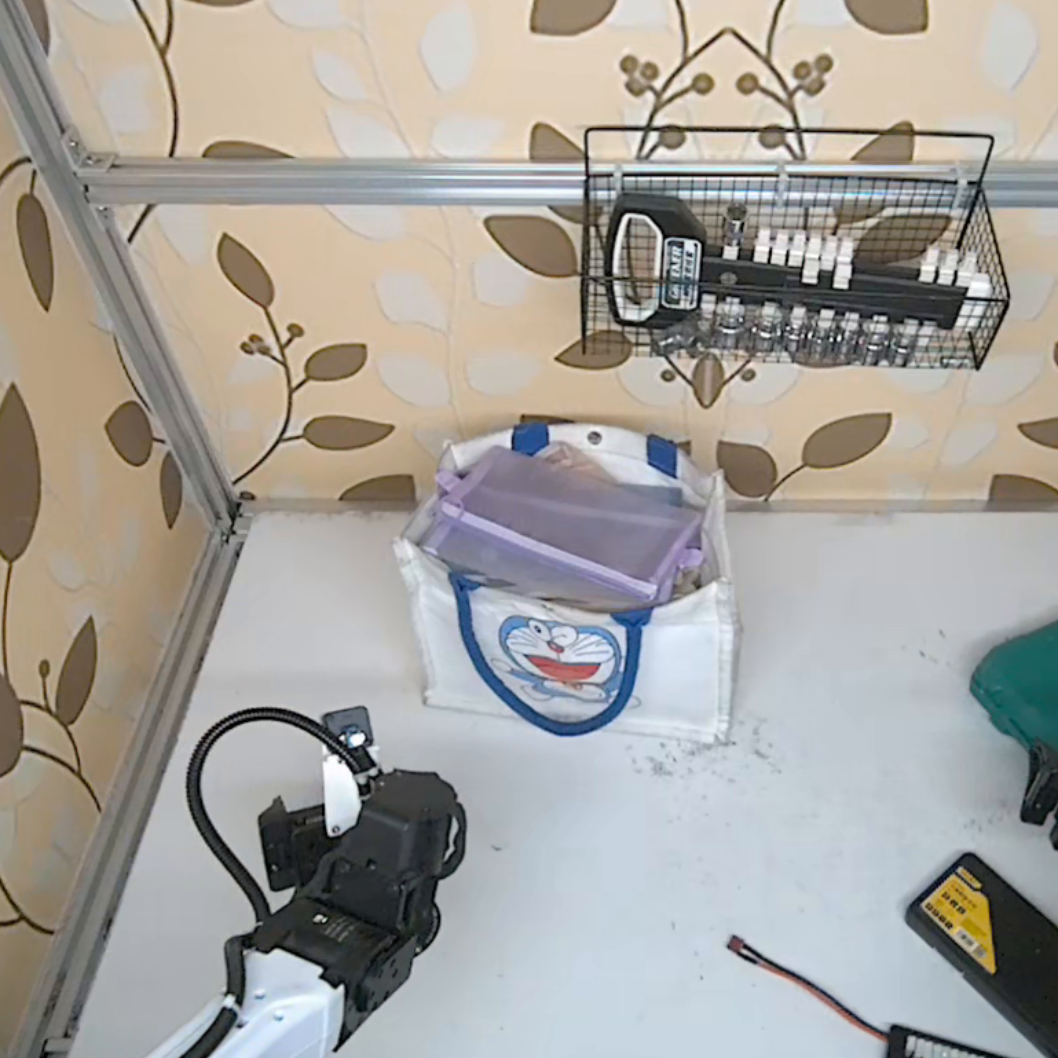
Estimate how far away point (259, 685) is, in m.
1.08
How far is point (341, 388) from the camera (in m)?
1.14
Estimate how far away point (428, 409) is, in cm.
115.4
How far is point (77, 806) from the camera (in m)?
1.00
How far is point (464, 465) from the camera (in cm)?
97.4
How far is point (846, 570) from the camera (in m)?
1.21
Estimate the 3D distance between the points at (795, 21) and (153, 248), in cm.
65.1
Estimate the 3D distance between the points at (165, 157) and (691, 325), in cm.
51.6
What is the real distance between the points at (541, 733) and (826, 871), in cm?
29.6
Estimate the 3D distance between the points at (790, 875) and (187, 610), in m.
0.77
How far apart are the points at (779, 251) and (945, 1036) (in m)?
0.66
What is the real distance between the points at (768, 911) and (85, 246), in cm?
90.1
